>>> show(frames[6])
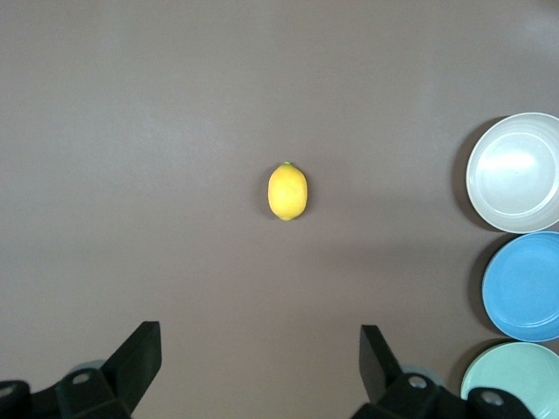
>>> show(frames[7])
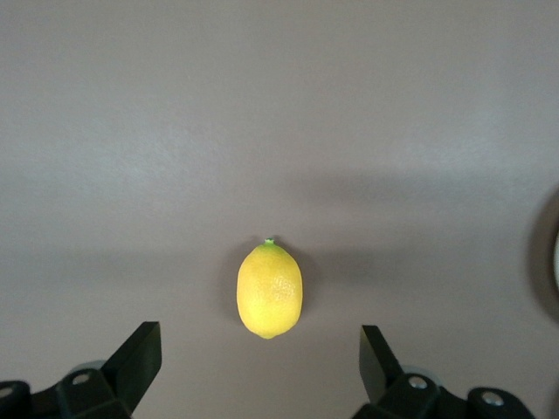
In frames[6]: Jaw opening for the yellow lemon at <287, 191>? 2.5 in
